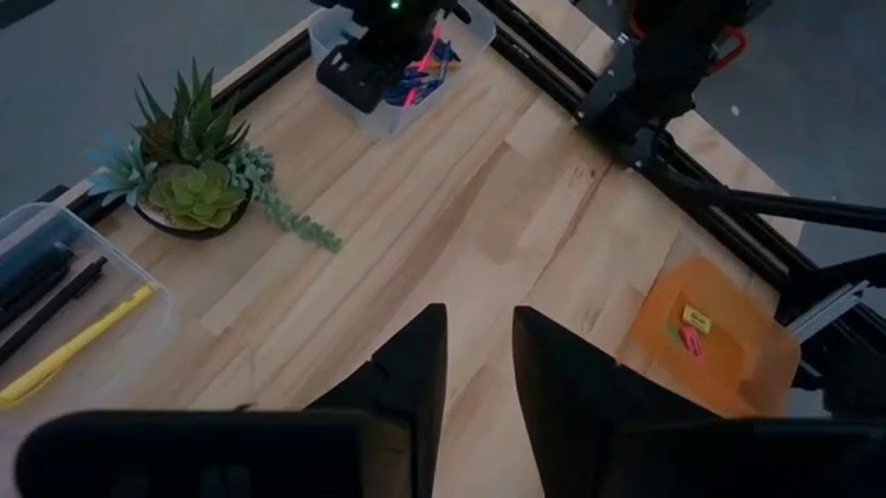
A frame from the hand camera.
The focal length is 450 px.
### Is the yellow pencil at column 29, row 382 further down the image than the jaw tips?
Yes.

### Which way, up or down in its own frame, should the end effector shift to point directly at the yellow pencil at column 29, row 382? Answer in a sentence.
In the gripper's frame, pointing straight at the yellow pencil at column 29, row 382 requires the gripper to move down.

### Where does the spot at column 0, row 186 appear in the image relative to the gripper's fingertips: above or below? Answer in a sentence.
In the image, the spot at column 0, row 186 is above the gripper's fingertips.

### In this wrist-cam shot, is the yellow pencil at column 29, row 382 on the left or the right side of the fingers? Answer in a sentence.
To reach the yellow pencil at column 29, row 382, the hand has to go left.

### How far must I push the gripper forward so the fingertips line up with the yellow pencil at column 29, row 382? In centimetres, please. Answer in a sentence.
The yellow pencil at column 29, row 382 lies ahead of the gripper tips, along the gripper axis, by 20.4 centimetres.

